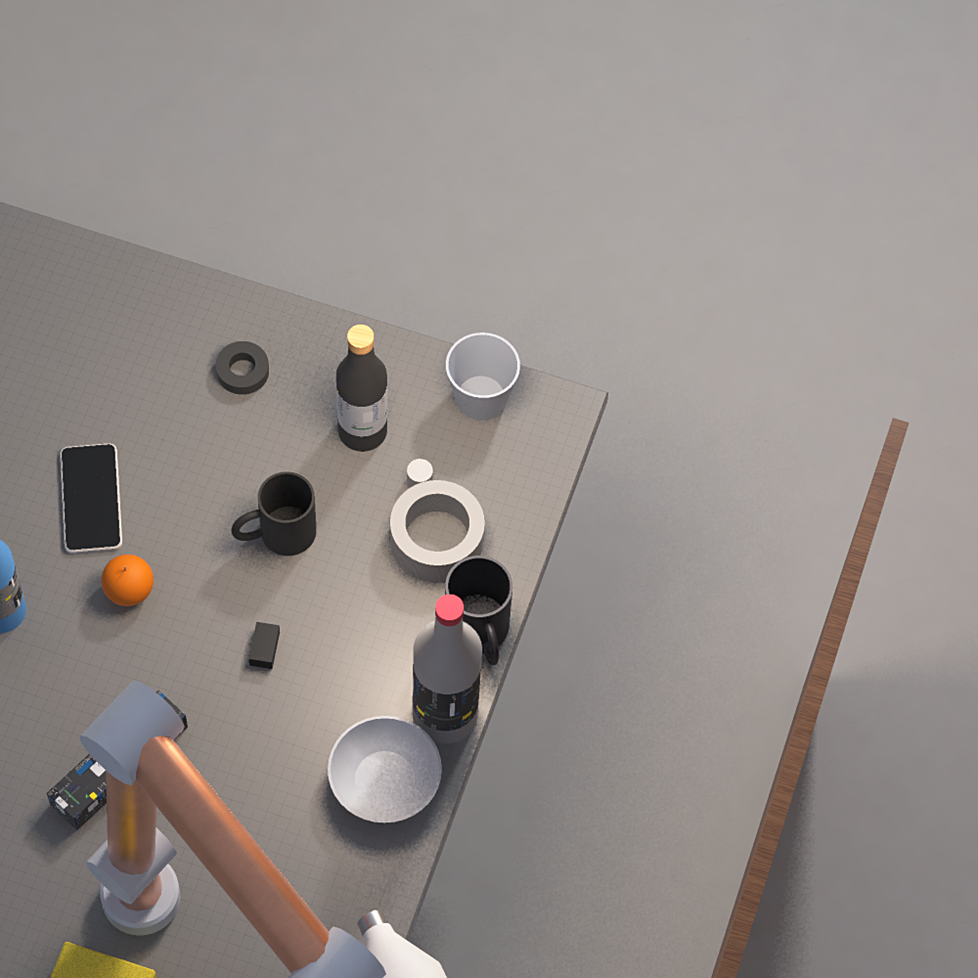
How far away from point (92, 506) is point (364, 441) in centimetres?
33.3

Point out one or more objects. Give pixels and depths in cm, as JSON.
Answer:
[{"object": "phone", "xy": [91, 498], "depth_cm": 342.2}, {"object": "bottle", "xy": [446, 674], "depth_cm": 313.2}]

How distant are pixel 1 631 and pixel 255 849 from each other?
815 mm

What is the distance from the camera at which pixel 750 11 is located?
4.598m

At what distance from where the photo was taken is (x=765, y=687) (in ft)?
13.377

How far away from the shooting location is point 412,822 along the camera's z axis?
3.262m

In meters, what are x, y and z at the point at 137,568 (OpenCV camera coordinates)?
(-0.409, 0.093, 3.333)

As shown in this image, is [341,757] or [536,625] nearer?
[341,757]

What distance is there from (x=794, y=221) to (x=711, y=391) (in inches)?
13.03

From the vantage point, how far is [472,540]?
3369mm

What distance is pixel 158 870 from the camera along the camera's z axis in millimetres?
3080

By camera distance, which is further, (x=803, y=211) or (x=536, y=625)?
(x=803, y=211)

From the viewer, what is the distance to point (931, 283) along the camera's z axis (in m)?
4.383

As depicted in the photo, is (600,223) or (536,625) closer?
(536,625)

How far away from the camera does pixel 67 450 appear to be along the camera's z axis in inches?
135.83

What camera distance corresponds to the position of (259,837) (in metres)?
3.248

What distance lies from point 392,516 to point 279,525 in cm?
13.9

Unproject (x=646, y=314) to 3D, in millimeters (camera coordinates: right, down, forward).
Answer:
(239, -264, 4343)
